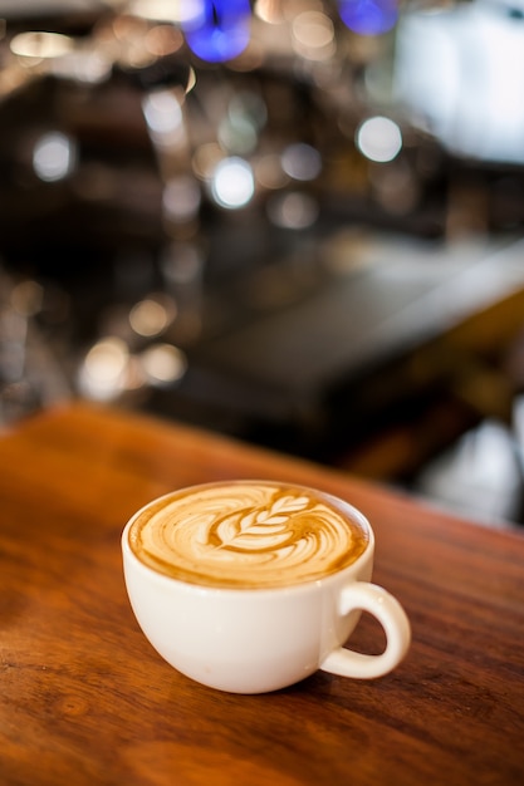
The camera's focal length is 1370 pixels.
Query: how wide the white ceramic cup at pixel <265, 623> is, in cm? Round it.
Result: Approx. 11 centimetres
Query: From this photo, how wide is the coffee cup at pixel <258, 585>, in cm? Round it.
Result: Approx. 9 centimetres
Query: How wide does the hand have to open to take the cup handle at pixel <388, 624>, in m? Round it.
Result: Approx. 0.03 metres
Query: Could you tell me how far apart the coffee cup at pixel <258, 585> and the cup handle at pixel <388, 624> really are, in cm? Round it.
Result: Approx. 5 centimetres
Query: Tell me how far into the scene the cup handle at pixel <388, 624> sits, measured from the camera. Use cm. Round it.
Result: Approx. 53 centimetres
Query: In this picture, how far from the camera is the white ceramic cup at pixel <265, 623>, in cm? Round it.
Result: Approx. 53 centimetres
